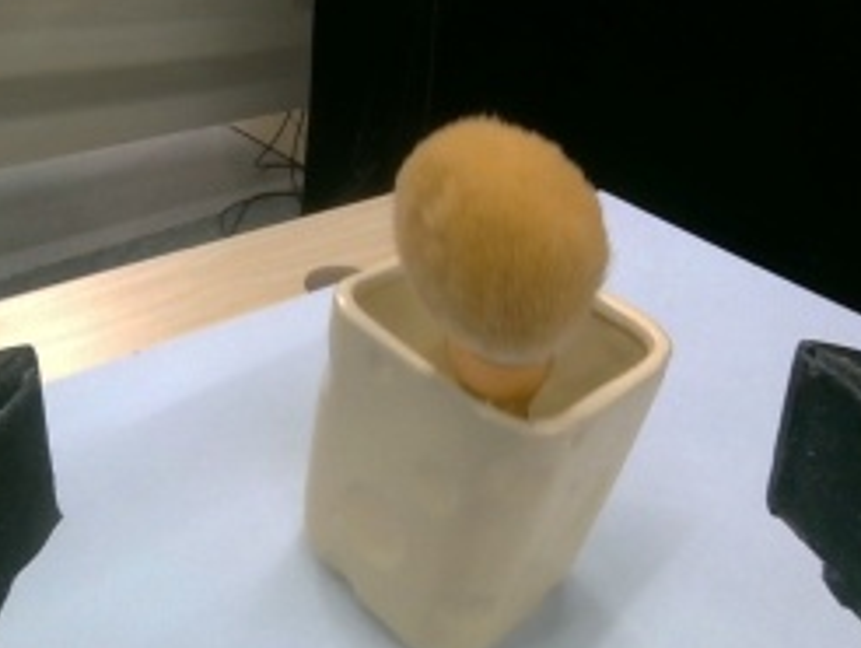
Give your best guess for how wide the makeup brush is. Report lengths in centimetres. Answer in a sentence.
I'd estimate 4.1 cm.
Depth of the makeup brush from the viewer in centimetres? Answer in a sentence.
The makeup brush sits about 13.3 cm away.
